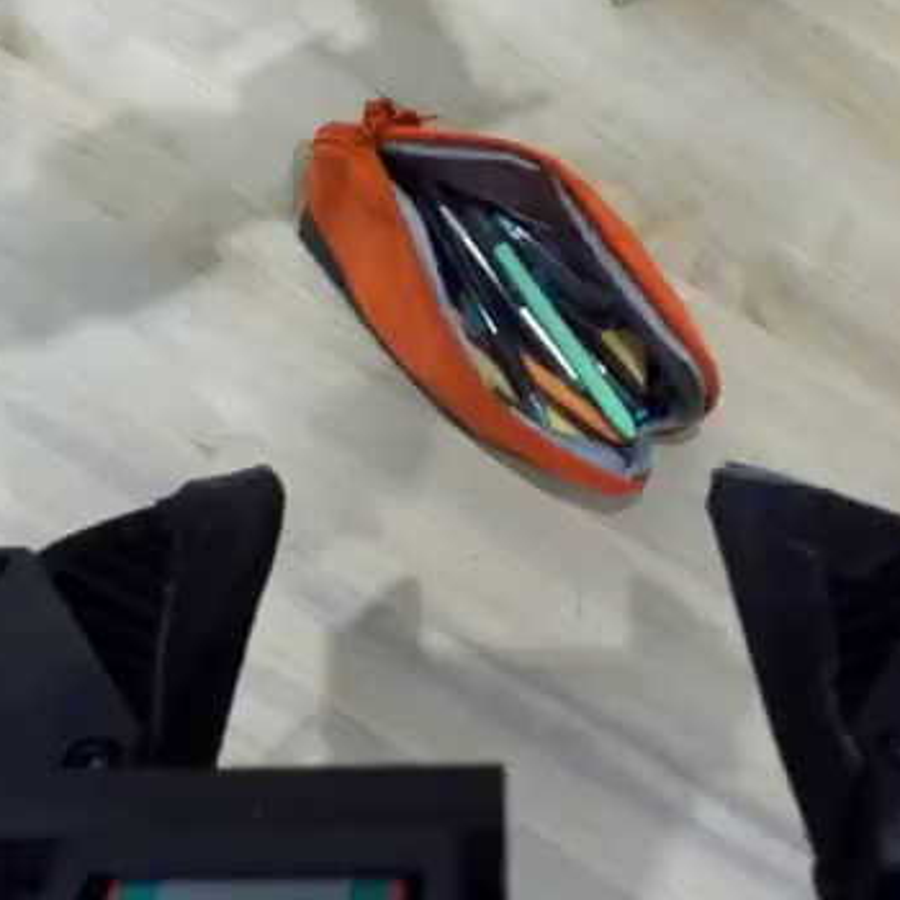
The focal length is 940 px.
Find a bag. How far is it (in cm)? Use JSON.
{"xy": [492, 271], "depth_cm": 45.5}
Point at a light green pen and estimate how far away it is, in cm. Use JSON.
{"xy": [538, 304], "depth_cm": 45.3}
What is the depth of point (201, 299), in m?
0.482
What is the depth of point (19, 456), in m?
0.459
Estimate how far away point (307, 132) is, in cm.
50.4
